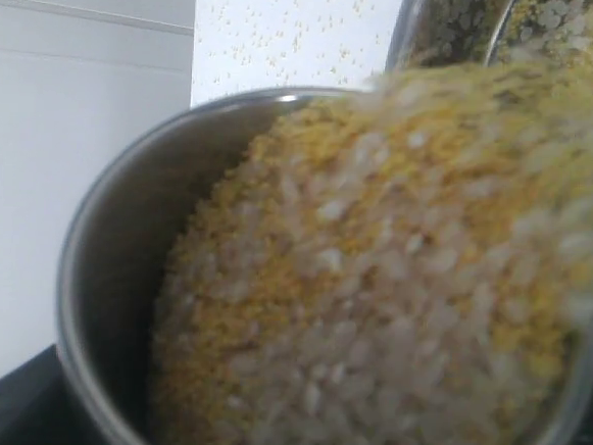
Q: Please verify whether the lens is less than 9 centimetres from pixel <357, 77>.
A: no
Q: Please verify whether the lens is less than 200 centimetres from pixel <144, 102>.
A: yes
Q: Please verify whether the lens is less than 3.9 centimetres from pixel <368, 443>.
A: no
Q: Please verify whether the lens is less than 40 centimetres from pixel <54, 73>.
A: no
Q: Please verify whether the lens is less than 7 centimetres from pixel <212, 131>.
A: no
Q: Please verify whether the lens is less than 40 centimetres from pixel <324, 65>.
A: yes
